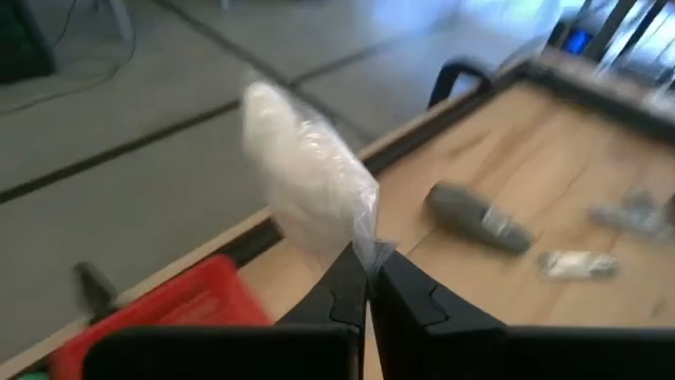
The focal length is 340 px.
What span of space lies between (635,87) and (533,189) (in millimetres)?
412

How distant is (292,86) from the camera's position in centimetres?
217.2

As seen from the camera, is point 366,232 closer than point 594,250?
Yes

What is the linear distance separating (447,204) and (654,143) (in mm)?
415

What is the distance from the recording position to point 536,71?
0.619 metres

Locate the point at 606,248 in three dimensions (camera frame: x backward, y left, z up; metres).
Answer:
(-0.369, -0.292, -0.060)

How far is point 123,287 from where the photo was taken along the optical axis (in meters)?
1.200

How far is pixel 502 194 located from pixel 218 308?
1.115 feet

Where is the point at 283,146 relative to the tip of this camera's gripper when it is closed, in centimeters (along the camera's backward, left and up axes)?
(-0.4, 2.9, 3.5)

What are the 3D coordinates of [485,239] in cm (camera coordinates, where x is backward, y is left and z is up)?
(-35.1, -15.1, -4.7)

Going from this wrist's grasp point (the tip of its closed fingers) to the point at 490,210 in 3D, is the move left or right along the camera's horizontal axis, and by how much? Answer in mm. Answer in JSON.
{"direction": "right", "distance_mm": 143}

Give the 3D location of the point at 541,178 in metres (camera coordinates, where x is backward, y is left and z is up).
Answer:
(-0.439, -0.261, 0.019)

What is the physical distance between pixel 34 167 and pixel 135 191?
1.743 ft

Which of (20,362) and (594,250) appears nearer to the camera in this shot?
(20,362)

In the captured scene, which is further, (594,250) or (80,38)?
(80,38)

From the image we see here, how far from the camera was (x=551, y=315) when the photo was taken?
0.310 metres

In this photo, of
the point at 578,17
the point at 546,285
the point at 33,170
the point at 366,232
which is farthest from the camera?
the point at 578,17

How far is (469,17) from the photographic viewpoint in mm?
3266

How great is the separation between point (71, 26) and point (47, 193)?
1.768 metres

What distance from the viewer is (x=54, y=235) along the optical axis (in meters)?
1.330

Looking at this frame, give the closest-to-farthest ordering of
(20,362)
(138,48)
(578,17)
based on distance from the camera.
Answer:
(20,362) < (578,17) < (138,48)

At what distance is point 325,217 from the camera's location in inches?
4.08

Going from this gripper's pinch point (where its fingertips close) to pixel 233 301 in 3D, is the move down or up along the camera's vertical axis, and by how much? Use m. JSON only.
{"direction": "down", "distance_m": 0.060}

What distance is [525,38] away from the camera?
2.999 metres

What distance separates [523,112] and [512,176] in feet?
0.566

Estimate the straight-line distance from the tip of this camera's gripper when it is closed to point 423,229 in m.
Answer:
0.270

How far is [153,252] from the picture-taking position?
1.303m
